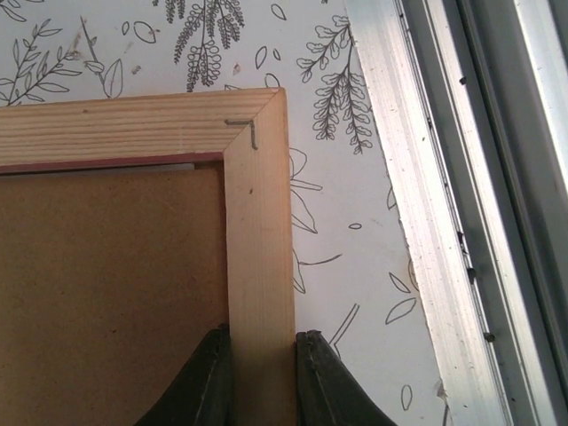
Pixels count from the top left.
Input: Tell me the distance from the viewpoint to the spot at pixel (556, 106). Answer in m. Format: JSON
Output: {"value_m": 0.109}
Input: Give the depth of the spot at pixel (86, 319) relative to the camera. Answer in m. Format: JSON
Output: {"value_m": 0.099}
Input: From this vantage point, how far off is the spot at pixel (432, 241) (m)? Format: JSON
Output: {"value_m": 0.122}
Input: Give the depth of the spot at pixel (402, 200) relative to the camera. Answer in m. Format: JSON
Output: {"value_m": 0.121}
Input: What's the distance to the spot at pixel (535, 121) from the camera position (m)? Format: JSON
Output: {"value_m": 0.112}
Input: Which is further off, the spot at pixel (348, 362) or the spot at pixel (313, 359)? Format: JSON
Output: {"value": "spot at pixel (348, 362)"}
Input: Please compute the straight-line distance between the spot at pixel (432, 241) and the spot at pixel (535, 121). Answer in m. Format: JSON
Output: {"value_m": 0.044}
